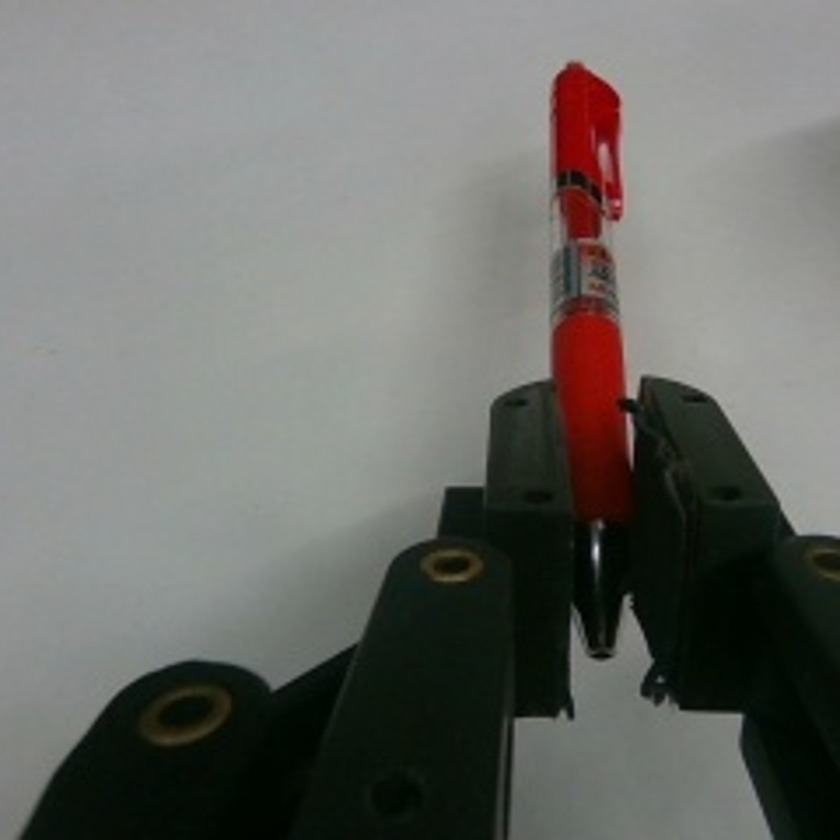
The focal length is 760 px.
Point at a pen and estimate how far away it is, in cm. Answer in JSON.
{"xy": [582, 96], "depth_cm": 17.3}
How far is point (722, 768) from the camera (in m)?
0.130
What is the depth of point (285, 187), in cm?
21.1
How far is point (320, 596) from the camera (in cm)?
14.5
